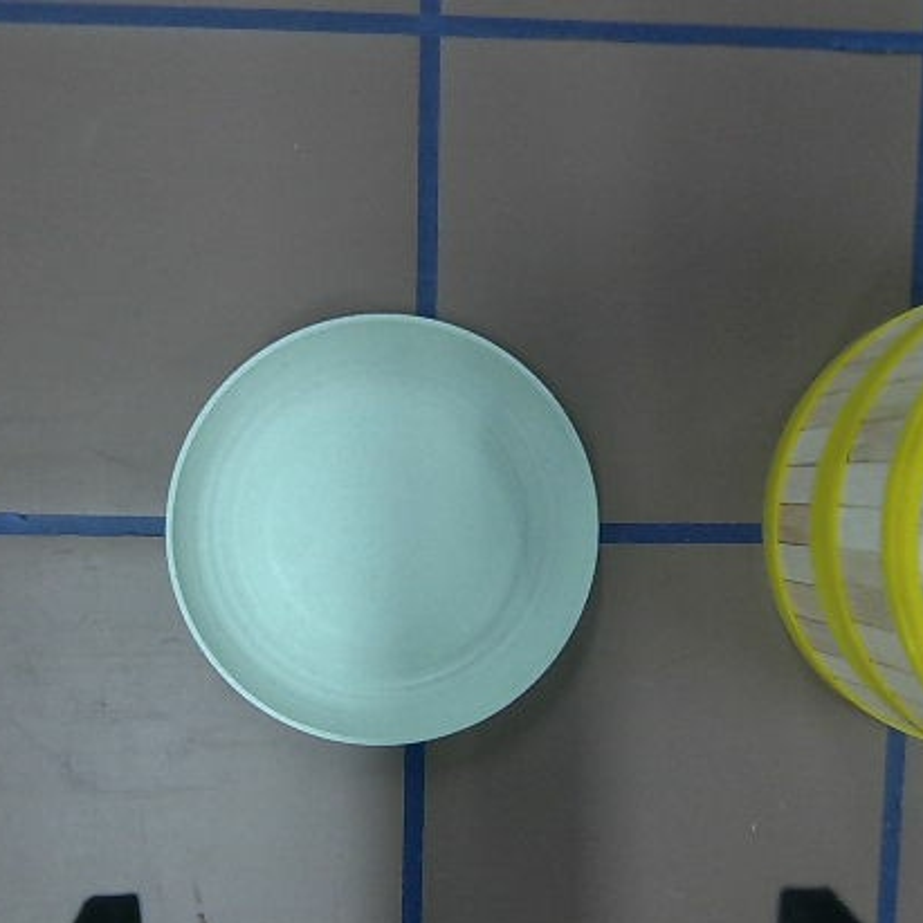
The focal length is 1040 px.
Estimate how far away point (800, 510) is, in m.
0.468
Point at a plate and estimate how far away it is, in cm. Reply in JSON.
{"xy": [382, 533], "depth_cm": 50.3}
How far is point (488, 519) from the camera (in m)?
0.505
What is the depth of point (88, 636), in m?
0.504
